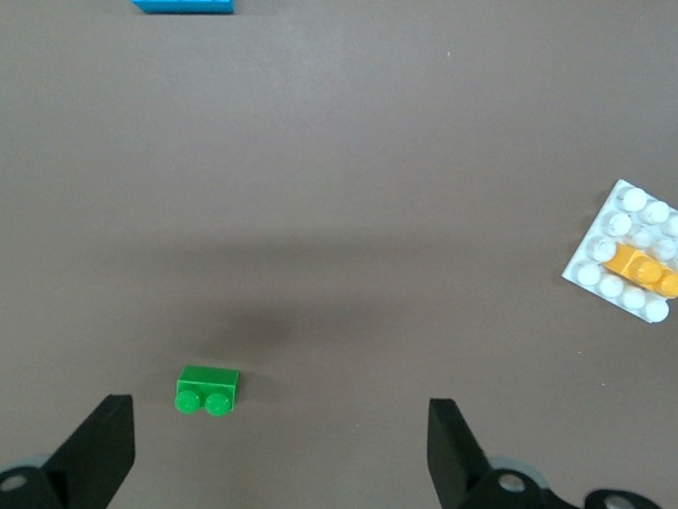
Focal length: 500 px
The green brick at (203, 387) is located 16.1 in from the end effector's fingertips.
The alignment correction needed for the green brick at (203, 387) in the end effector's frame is 4.4 in to the left and 5.9 in down.
